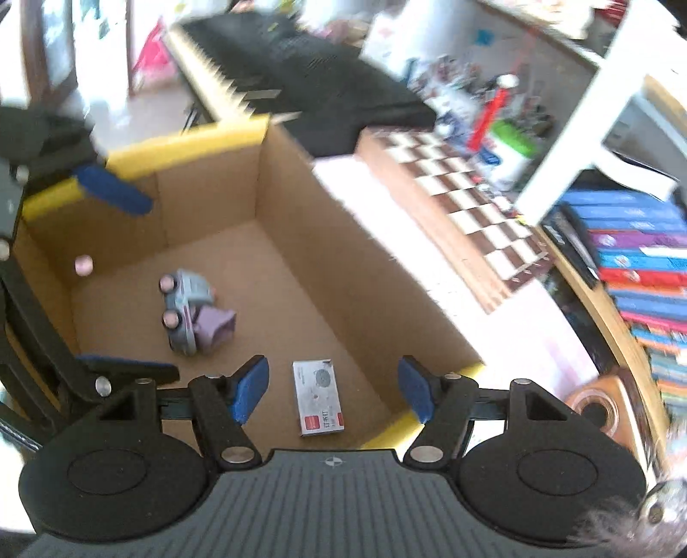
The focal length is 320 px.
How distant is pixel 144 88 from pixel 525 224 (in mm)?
2440

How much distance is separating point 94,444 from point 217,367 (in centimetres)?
18.1

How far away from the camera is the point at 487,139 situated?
1.414 ft

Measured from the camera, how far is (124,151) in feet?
0.563

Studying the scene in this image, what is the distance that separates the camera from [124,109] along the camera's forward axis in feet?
5.252

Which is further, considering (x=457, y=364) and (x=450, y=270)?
(x=450, y=270)

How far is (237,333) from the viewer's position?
0.243 m

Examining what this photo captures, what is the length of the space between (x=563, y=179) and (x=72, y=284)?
547 millimetres

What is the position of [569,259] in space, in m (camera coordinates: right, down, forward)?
(0.333, -0.036, 0.357)

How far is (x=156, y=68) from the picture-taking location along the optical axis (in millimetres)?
1574

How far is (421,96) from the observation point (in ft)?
1.528

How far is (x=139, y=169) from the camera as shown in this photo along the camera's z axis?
0.188m

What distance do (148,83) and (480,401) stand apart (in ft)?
8.272

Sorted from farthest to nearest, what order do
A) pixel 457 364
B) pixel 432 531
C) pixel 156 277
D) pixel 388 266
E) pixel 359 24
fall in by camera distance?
pixel 359 24, pixel 156 277, pixel 388 266, pixel 457 364, pixel 432 531

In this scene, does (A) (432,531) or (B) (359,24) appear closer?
(A) (432,531)

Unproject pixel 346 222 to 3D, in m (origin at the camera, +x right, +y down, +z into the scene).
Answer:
(0.010, -0.038, 0.194)

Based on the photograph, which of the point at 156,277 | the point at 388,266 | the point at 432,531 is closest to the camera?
the point at 432,531

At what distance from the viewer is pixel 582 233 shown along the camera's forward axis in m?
0.348

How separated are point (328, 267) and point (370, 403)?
0.109 metres

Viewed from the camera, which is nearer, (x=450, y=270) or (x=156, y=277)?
(x=156, y=277)

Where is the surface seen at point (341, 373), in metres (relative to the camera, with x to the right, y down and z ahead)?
(0.008, 0.069, 0.244)

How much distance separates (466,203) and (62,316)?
421mm

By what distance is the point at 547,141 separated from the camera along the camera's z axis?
466 mm
